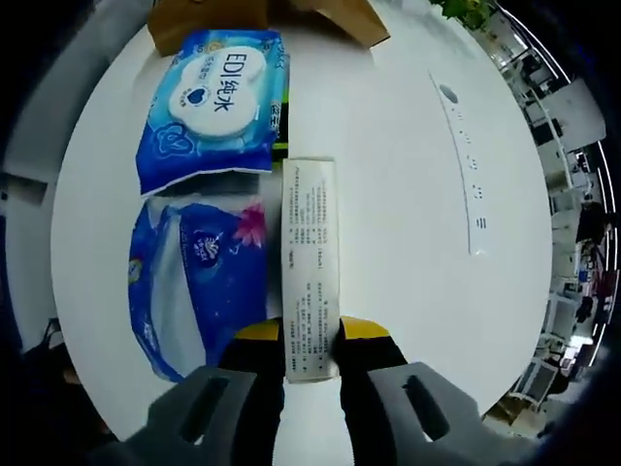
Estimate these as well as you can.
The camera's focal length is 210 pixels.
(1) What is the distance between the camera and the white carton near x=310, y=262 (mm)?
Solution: 97 millimetres, roughly.
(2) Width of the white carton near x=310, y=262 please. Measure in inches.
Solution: That'd be about 1.1 inches.
